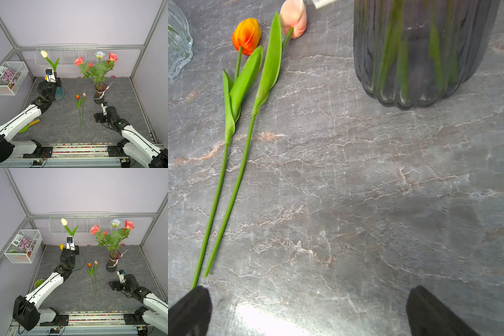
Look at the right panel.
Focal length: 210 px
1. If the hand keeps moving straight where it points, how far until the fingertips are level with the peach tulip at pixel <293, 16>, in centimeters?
24.5 centimeters
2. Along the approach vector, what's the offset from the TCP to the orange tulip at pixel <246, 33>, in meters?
0.261 meters
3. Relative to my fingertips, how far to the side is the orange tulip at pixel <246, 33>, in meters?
left 0.082 meters
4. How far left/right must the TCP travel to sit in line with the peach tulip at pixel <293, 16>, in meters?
left 0.019 meters
